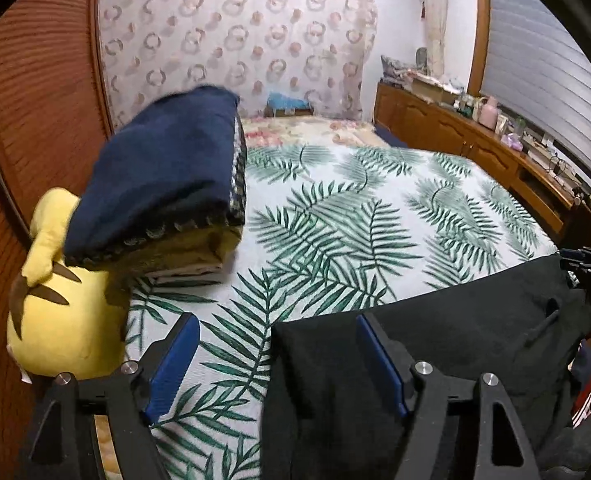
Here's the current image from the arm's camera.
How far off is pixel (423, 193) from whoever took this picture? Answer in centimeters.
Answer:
32.3
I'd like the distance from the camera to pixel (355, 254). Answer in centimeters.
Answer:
22.1
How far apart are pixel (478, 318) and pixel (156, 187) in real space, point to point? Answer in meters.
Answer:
0.278
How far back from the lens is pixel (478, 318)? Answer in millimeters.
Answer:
175
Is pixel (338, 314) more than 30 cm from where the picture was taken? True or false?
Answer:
false
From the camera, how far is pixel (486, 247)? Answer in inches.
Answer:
10.0
